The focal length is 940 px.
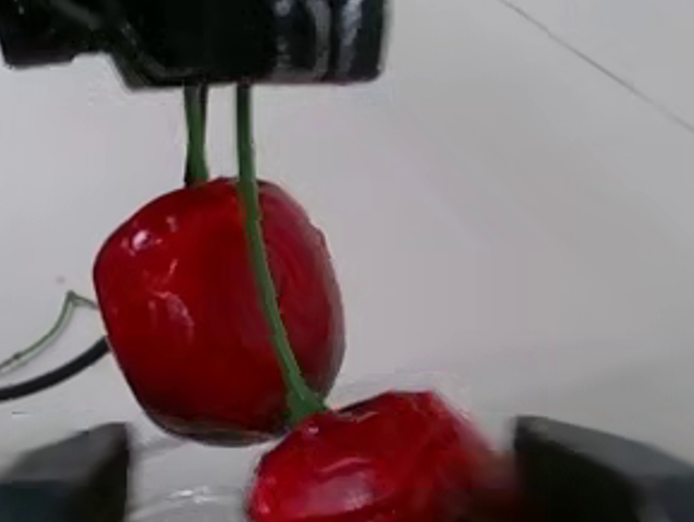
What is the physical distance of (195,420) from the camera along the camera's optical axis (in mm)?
102

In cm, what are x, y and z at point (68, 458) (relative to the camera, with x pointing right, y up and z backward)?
(-2.6, -1.8, -8.5)

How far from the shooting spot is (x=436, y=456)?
3.13 inches

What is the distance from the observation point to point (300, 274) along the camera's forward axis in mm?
98

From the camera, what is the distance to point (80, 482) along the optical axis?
3.11 inches

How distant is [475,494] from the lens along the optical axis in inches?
3.17

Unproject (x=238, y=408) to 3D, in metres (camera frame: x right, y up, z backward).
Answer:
(-0.011, -0.015, -0.096)

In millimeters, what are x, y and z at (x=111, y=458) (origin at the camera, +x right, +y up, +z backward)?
(-23, -19, -88)

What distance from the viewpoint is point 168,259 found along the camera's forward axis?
9.2 centimetres

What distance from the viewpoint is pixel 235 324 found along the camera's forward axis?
0.09m

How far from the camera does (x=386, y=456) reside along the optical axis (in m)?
0.08

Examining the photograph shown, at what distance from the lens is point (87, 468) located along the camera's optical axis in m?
0.08
